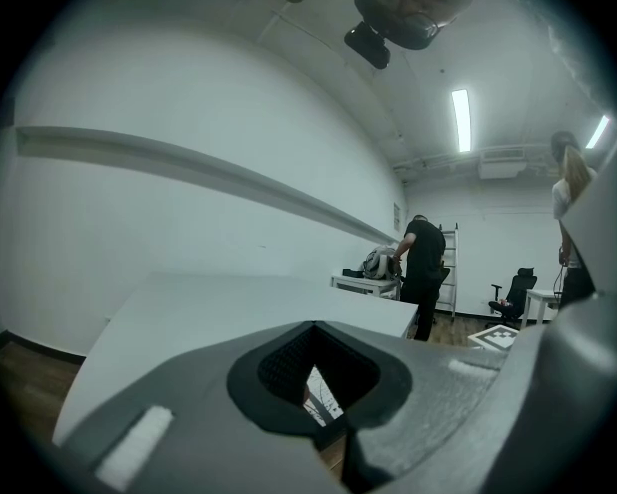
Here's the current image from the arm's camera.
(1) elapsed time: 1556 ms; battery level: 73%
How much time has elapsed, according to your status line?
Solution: 1556 ms
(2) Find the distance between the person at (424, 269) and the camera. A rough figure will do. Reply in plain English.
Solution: I'd estimate 4 ft.
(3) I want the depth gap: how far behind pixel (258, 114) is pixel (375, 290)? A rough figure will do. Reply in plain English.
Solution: Roughly 1 ft.
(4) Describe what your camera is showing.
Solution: A wide fisheye view past a gripper shows a white table in a white-walled room, with a person in dark clothes bending over a smaller table and another long-haired person standing at the right.
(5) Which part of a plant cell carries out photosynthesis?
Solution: The chloroplast
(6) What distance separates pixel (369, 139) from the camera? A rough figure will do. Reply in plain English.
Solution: About 7 ft.
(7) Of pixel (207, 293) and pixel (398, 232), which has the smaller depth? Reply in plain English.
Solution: Pixel (207, 293).
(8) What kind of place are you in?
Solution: You are indoors, in a plain room with white walls and ceiling lights.
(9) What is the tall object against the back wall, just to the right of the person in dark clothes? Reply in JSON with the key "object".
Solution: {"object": "ladder"}
